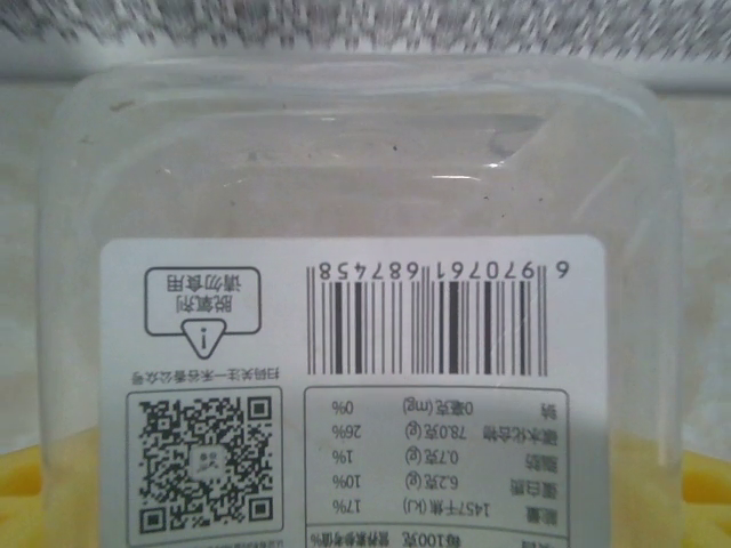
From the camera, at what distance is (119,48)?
384 millimetres

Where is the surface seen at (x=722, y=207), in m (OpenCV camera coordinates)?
(0.395, -0.077, 0.481)

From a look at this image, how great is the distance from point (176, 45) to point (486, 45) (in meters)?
0.29

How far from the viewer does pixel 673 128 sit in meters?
0.51

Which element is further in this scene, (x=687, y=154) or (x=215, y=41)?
(x=687, y=154)

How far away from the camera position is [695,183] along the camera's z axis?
0.49 meters

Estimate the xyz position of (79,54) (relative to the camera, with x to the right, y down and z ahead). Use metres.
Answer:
(-0.240, -0.193, 0.383)

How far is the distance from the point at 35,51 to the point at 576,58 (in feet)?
1.69

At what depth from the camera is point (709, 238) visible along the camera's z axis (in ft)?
1.52

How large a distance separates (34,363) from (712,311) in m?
0.59

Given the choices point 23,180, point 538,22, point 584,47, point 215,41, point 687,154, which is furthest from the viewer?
point 687,154

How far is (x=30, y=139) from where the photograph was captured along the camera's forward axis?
1.224 feet

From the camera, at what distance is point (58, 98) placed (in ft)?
1.28

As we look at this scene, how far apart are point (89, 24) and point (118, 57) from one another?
34mm

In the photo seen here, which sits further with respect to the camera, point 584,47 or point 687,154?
point 687,154

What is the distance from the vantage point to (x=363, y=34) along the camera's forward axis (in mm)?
409

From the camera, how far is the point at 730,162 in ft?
1.66

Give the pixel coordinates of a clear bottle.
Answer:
(366, 160)
